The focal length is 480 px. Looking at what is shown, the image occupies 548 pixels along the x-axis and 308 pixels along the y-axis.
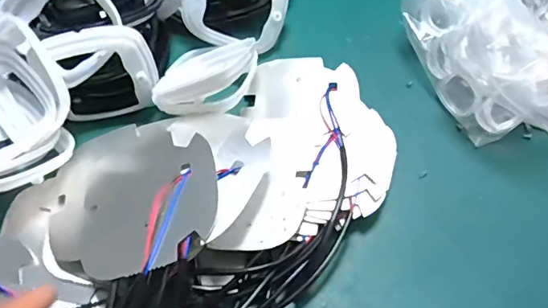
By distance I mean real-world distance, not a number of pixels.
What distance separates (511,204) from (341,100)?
17.3 centimetres

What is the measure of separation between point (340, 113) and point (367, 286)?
0.510 ft

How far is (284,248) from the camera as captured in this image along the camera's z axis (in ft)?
1.218

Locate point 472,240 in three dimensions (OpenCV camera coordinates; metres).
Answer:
(0.165, 0.071, 0.393)

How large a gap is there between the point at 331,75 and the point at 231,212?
0.197m

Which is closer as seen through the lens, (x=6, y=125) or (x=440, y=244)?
(x=440, y=244)

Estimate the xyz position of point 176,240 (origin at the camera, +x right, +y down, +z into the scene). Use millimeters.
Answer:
(-69, 61, 336)

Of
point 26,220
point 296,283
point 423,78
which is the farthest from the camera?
point 423,78

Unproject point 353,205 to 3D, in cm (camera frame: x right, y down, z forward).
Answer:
(6.3, 4.1, 38.0)

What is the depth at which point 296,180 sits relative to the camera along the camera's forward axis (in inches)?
15.26

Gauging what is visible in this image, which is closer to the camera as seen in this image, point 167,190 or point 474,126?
point 167,190

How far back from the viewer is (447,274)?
0.382 metres

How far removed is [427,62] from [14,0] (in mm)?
388

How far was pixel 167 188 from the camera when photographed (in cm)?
36.3

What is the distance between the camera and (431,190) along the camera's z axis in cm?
41.2

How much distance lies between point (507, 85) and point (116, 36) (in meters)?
0.330

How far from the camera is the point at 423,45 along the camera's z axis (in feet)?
1.579

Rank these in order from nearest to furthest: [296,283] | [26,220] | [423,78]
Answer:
[296,283]
[26,220]
[423,78]

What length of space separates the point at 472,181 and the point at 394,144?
2.94 inches

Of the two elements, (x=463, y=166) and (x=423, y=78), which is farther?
(x=423, y=78)

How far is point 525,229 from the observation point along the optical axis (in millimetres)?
394

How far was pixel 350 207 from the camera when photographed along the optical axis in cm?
37.9

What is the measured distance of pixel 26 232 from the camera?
15.51 inches
